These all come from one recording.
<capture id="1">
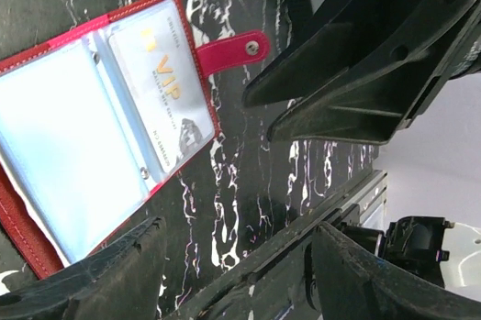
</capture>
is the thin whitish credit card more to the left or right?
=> left
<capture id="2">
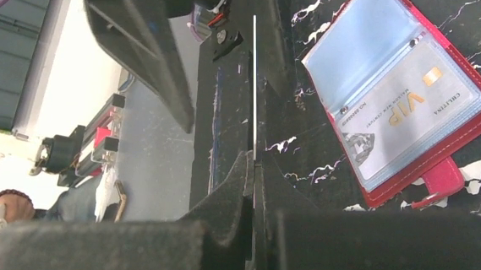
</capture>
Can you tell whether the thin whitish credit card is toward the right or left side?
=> right
